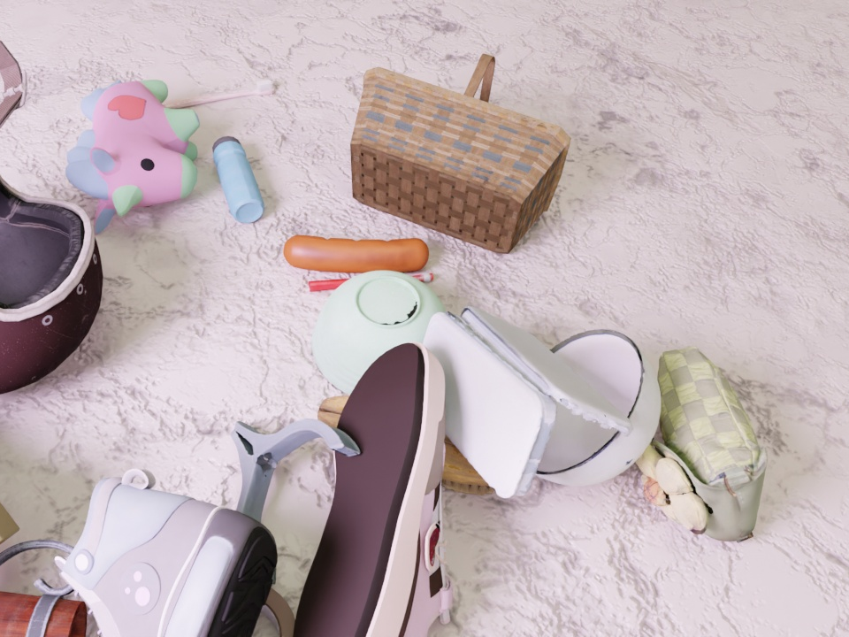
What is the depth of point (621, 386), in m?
0.719
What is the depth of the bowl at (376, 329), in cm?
83.6
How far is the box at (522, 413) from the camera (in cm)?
71.5
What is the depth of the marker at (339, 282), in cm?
91.1
